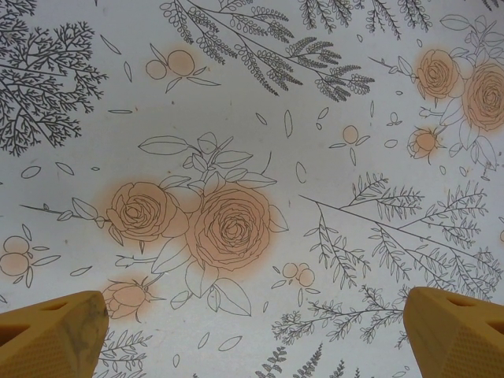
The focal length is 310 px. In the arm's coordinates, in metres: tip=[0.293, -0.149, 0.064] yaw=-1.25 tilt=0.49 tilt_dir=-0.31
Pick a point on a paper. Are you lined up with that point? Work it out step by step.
Paper: pixel (250, 169)
Going straight down, the gripper lands at: (219, 257)
Gap right in the image ≈ 0.016 m
Gap up in the image ≈ 0.041 m
Image right, in the arm's axes = (cos(yaw), sin(yaw)) = (cos(-1.25), sin(-1.25)) = (0.315, -0.949)
Image up, in the arm's axes = (-sin(yaw), cos(yaw)) = (0.949, 0.315)
Move = gap right · image right + gap up · image up = 0.016 · (0.315, -0.949) + 0.041 · (0.949, 0.315) = (0.044, -0.002) m
Target = tip + move = (0.293, -0.149) + (0.044, -0.002) = (0.337, -0.151) m
Length of the move = √(0.044² + (-0.002)²) = 0.044 m
Lined up (within 0.02 m)? 0.044 ≥ 0.02, so no
